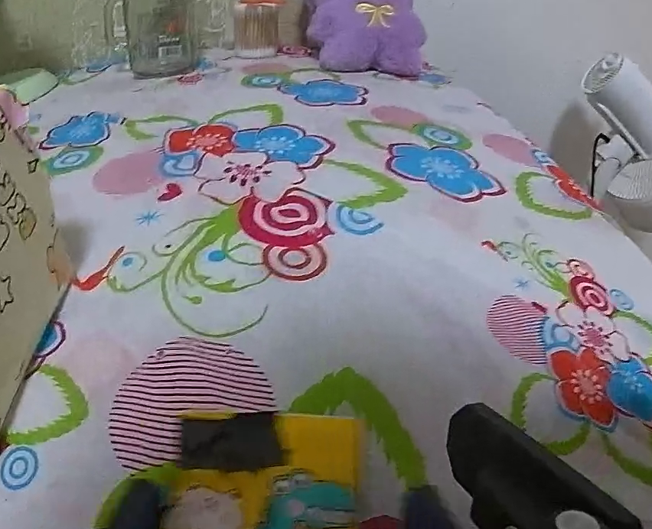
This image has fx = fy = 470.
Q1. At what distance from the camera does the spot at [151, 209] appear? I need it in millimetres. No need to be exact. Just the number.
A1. 246

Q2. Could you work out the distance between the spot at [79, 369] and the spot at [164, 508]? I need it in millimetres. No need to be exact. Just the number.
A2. 81

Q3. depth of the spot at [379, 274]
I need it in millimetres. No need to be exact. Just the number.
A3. 213

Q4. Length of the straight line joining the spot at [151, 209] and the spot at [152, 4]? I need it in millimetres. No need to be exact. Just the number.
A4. 323

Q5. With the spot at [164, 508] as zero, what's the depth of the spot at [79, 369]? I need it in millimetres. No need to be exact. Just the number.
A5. 57

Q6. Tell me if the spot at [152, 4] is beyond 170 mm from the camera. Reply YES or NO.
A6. YES

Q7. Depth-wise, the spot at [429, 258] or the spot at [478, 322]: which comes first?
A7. spot at [478, 322]

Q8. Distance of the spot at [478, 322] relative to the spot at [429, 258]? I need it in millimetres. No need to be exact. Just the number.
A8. 45

